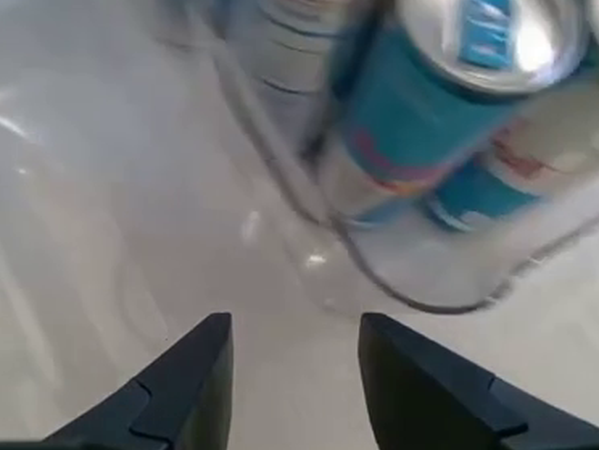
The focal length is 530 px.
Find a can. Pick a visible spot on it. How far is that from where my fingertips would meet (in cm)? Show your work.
Where the fingertips would meet: at (304, 333), depth ~ 10.9 cm
Can: at (482, 39), depth ~ 14.9 cm
Forward = object depth - fingertip depth = 14.9 - 10.9 = 4.0 cm
Right of the fingertips ~ 5.5 cm
Down from the fingertips ~ -7.7 cm
Distance = sqrt(forward**2 + right**2 + down**2) = sqrt(4.0**2 + 5.5**2 + (-7.7)**2) = 10.3 cm
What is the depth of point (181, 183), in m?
0.27
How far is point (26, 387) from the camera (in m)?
0.24
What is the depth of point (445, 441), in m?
0.07
